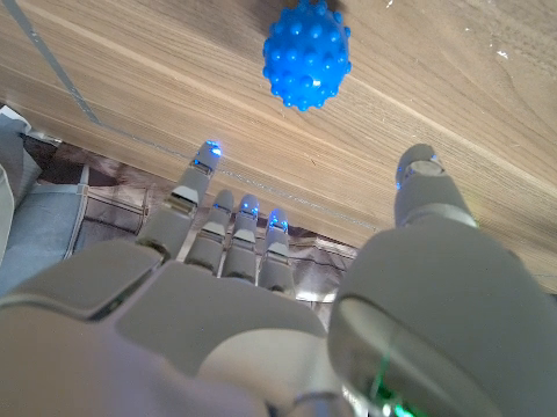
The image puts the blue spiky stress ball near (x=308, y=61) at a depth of 16.2 cm.
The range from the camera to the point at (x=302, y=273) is 83.6 cm.
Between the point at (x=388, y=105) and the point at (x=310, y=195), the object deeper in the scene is the point at (x=310, y=195).
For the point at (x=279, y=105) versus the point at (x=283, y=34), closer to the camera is the point at (x=283, y=34).
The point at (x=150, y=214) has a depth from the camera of 69.4 cm.
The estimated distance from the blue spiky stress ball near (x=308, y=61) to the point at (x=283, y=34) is 2.2 cm.
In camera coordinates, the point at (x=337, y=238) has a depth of 86.8 cm.
